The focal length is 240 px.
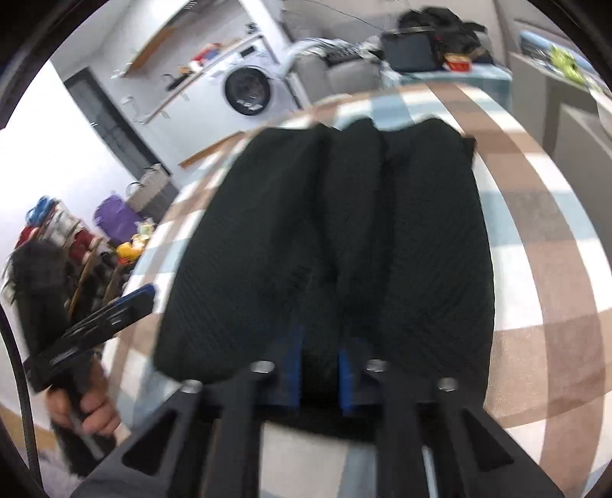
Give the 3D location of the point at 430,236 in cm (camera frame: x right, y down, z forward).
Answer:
(8.0, -1.9, 14.9)

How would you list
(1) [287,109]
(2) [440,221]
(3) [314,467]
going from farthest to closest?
(1) [287,109] → (2) [440,221] → (3) [314,467]

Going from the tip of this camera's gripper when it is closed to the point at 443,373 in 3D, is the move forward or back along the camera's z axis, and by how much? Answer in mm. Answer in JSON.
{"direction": "back", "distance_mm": 25}

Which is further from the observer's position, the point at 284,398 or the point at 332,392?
the point at 332,392

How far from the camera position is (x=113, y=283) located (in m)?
1.249

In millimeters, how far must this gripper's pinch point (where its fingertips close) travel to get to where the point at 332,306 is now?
22

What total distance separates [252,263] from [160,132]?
12.209 feet

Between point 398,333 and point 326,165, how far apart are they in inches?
6.93

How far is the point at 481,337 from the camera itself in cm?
10.6

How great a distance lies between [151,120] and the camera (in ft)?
7.597

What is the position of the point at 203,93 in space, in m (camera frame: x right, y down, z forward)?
(-1.266, -1.925, 1.903)

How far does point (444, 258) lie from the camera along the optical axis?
0.137m

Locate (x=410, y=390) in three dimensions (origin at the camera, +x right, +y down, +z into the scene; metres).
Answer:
(0.030, 0.040, 0.063)

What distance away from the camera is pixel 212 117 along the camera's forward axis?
2.178m

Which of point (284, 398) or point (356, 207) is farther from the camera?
point (356, 207)

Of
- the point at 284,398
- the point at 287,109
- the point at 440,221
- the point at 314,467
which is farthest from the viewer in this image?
the point at 287,109

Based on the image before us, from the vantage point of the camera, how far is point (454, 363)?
10.5cm

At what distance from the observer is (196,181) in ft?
1.603

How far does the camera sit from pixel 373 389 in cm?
6.8

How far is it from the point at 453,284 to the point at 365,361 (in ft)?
0.276

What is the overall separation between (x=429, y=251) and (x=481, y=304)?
0.165 feet

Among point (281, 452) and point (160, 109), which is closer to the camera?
point (281, 452)

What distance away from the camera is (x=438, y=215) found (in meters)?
0.155

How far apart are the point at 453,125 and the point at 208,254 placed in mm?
358

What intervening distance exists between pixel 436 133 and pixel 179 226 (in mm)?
423

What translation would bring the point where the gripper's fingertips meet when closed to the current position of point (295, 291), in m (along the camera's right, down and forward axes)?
(-0.015, -0.018, 0.033)

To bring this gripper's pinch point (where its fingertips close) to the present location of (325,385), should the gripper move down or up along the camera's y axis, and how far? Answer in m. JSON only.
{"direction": "down", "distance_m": 0.031}
